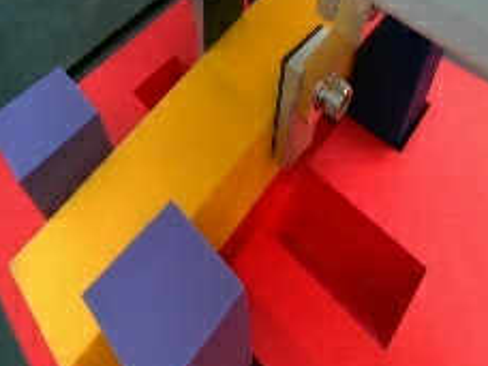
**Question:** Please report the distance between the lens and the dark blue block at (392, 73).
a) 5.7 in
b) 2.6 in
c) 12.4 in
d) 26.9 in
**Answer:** a)

